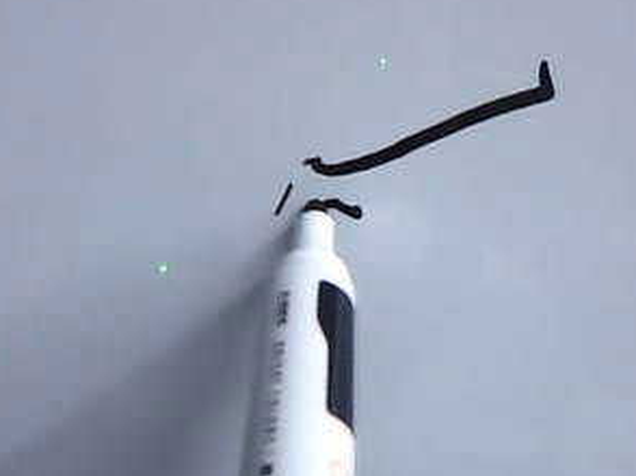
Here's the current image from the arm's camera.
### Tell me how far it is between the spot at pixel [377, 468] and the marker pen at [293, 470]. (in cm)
The straight-line distance between the spot at pixel [377, 468] and the marker pen at [293, 470] is 7.4 centimeters.

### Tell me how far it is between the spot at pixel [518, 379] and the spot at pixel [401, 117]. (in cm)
The straight-line distance between the spot at pixel [518, 379] and the spot at pixel [401, 117] is 5.2 centimeters.

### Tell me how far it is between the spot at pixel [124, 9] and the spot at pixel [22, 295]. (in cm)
The straight-line distance between the spot at pixel [124, 9] and the spot at pixel [22, 295] is 6.3 centimeters.

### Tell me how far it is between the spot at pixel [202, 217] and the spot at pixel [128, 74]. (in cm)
The straight-line distance between the spot at pixel [202, 217] and the spot at pixel [128, 74] is 3.0 centimeters.

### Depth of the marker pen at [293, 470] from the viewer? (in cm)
Relative to the camera, the marker pen at [293, 470] sits at a depth of 11.8 centimeters.

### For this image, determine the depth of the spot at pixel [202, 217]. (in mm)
The spot at pixel [202, 217] lies at roughly 192 millimeters from the camera.

